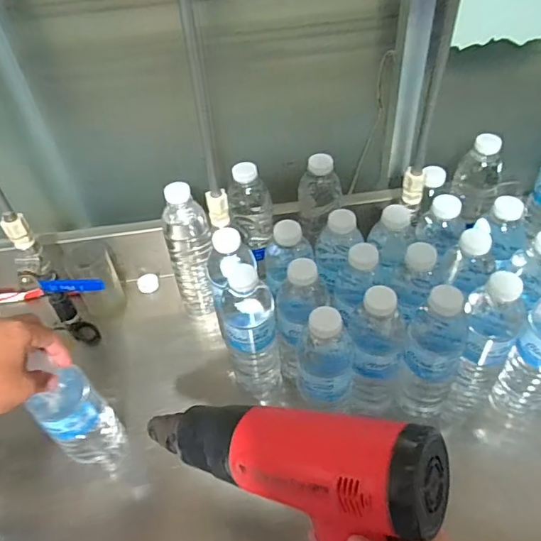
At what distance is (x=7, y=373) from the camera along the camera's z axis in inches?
15.29

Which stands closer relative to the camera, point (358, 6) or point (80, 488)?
point (80, 488)

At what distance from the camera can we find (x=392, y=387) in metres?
0.579

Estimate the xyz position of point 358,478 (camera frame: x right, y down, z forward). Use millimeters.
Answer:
(57, 134, 320)

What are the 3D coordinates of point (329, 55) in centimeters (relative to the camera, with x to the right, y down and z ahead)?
(10.7, -39.1, 90.9)

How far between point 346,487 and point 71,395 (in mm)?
308

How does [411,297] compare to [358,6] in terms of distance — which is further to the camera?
[358,6]

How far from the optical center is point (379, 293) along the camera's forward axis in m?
0.492

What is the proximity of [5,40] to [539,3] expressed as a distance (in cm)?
71.2

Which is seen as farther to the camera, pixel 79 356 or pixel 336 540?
pixel 79 356

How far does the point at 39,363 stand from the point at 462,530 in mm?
473

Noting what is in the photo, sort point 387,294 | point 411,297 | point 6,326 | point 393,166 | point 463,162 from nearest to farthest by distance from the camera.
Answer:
point 6,326 < point 387,294 < point 411,297 < point 463,162 < point 393,166

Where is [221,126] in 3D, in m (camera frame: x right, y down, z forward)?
(-0.078, -0.227, 0.789)

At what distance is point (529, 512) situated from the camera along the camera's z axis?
55.2 centimetres

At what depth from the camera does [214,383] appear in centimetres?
65.8

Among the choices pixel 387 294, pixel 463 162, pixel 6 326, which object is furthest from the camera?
pixel 463 162

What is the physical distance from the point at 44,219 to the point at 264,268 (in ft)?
1.396

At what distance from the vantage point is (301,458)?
1.161 ft

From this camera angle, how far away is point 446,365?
52.4cm

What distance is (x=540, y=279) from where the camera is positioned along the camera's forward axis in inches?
21.69

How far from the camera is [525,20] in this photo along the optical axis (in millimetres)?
713

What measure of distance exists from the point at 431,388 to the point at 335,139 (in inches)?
23.02

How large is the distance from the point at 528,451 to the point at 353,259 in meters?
0.314
